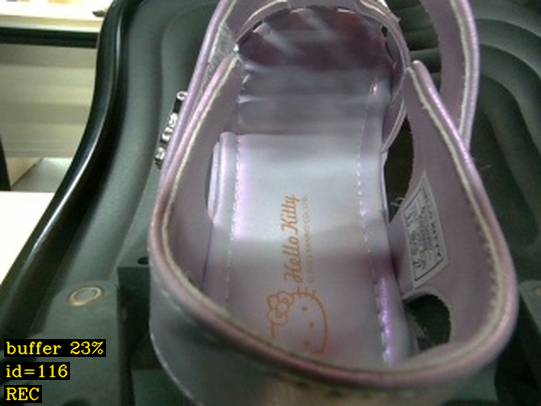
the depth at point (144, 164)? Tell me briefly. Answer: Its depth is about 15.2 centimeters.
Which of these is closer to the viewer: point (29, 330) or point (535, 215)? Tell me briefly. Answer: I'd say point (29, 330).
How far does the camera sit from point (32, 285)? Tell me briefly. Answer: About 11.4 centimeters.
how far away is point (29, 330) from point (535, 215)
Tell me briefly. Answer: About 19.5 centimeters.
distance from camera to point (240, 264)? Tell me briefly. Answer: Depth: 9.6 centimeters.
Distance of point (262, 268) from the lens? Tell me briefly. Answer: The camera is 9.5 centimeters from point (262, 268).
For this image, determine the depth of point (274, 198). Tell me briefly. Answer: Roughly 11.7 centimeters.
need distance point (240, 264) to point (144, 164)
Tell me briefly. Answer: Close to 7.8 centimeters.
